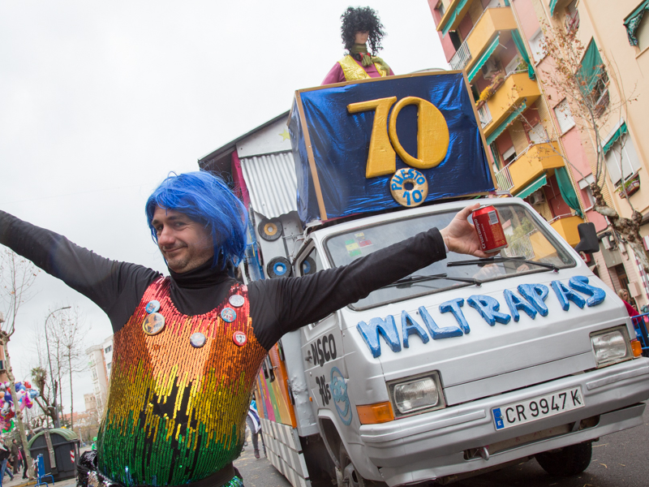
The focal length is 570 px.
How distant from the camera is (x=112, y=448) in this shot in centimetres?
175

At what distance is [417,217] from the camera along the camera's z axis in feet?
15.2

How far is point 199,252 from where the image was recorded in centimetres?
192

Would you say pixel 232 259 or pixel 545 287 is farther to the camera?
pixel 545 287

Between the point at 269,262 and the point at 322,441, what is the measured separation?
1.75 m

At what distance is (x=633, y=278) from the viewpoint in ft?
73.1

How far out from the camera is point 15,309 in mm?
21728

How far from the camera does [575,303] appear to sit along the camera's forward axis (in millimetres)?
3554

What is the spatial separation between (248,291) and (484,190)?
3901 mm

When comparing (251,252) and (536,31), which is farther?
(536,31)

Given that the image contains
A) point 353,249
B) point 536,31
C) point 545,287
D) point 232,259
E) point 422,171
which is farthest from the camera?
point 536,31

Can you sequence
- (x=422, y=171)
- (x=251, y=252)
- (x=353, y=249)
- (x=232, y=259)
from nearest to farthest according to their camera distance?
(x=232, y=259) → (x=353, y=249) → (x=422, y=171) → (x=251, y=252)

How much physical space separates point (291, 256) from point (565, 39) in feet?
46.6

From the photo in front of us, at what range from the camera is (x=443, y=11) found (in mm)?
30805

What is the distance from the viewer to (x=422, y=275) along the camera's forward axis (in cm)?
395

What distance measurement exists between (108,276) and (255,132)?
19.1ft

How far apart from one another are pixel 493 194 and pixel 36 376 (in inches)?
1492

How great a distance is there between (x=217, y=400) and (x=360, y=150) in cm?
388

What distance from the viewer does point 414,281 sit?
12.8 feet

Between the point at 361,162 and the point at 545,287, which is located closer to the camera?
the point at 545,287

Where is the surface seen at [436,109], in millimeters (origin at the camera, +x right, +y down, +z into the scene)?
(1092, -1297, 5564)

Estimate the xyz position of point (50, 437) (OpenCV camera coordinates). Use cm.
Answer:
(-814, 578, 1693)

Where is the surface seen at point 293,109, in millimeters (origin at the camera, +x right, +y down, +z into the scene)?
(-317, -1363, 5798)
